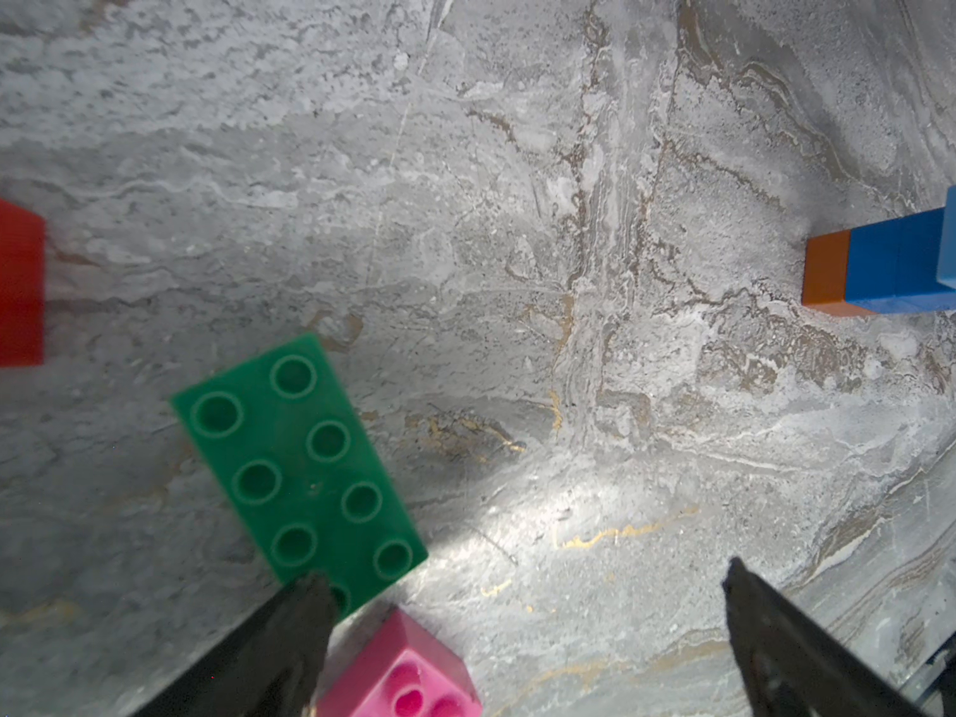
**Question:** fingertips to the green brick @ (270, 419), forward component along the approach axis only (inches)? Answer in a sentence.
**Answer:** It's 0.7 inches.

**Question:** Tell me the end-effector-frame translation to the pink brick @ (400, 706). Give it in inches. Answer in a sentence.
**Answer:** That's 1.3 inches to the left, 1.5 inches down and 0.0 inches back.

**Question:** Where does the green brick @ (270, 419) sit, left or right, with respect to the gripper? Tell me briefly.
**Answer:** Left, no doubt.

**Question:** In the wrist camera image, does the gripper need to move up or down to point straight at the green brick @ (270, 419)? Answer in a sentence.
**Answer:** Camera frame says up.

